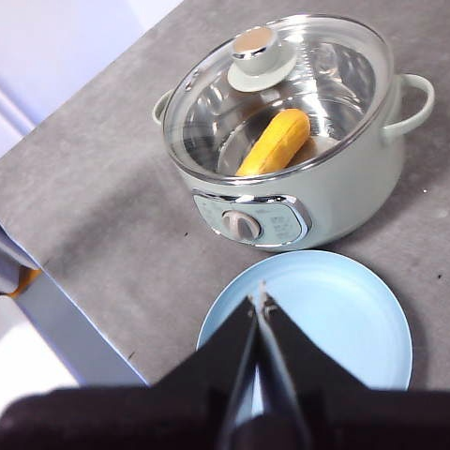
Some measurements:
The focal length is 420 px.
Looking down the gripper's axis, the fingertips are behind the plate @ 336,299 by 25 centimetres.
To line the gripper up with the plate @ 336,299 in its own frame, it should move 8 centimetres to the right and 15 centimetres down.
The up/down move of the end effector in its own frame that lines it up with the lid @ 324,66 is 7 centimetres up.
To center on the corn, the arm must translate right.
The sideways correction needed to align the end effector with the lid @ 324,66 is 8 centimetres to the right.
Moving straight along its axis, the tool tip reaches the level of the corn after 35 centimetres.
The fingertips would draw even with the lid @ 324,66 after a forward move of 40 centimetres.
